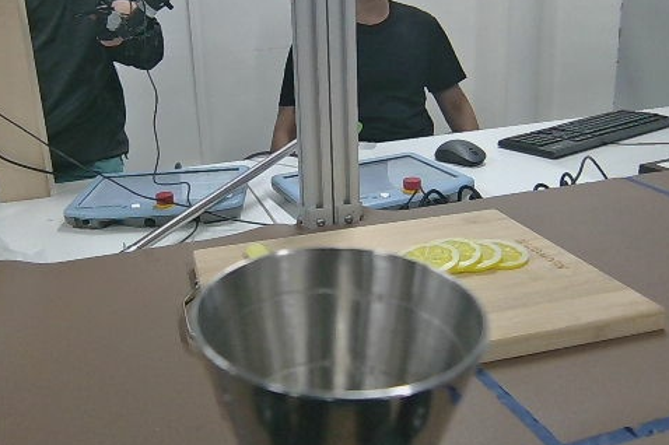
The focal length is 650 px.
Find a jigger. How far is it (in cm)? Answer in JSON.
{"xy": [340, 353], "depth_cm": 15.9}
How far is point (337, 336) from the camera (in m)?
0.16
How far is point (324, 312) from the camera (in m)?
0.16
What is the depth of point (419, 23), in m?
1.91
